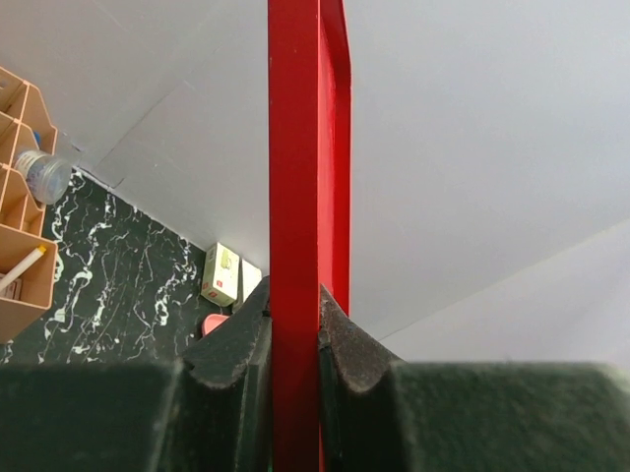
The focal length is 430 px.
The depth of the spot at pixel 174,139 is 660 millimeters.
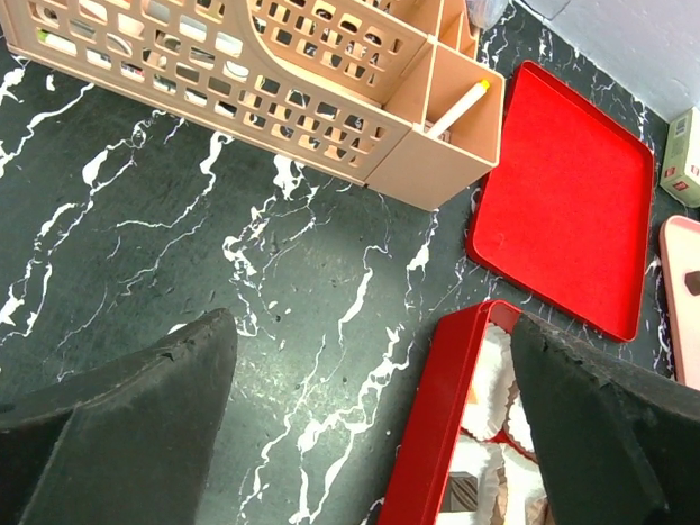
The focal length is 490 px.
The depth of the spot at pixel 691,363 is 478 millimeters.
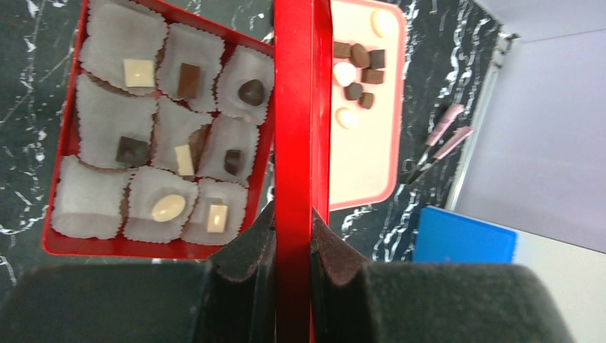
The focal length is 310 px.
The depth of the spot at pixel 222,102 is 359 millimeters.
